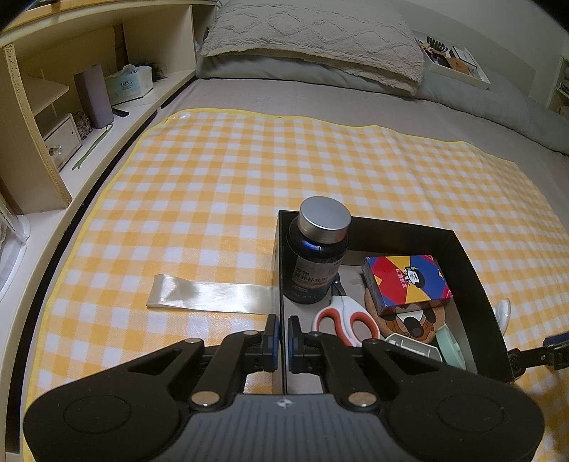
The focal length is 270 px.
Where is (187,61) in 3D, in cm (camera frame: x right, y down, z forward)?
(-32.5, -66.2, 65.5)

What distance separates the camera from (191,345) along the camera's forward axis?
89 mm

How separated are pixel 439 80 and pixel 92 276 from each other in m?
1.144

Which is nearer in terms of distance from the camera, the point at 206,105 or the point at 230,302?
the point at 230,302

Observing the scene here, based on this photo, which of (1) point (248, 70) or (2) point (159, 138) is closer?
(2) point (159, 138)

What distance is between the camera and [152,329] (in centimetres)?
21.6

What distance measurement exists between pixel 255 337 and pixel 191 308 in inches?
5.85

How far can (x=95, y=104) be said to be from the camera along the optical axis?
38.0 cm

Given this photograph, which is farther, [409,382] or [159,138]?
[159,138]

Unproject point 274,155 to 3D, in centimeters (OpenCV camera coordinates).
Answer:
(-1.8, -17.3, 42.0)

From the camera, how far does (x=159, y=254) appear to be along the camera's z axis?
0.881ft

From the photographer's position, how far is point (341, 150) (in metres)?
0.460

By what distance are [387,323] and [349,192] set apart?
0.217 m

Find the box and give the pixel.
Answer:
[280, 270]

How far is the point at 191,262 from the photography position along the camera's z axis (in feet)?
0.878

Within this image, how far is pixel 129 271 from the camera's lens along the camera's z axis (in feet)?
0.816

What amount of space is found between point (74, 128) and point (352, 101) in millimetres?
709

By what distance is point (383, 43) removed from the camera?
1.918ft
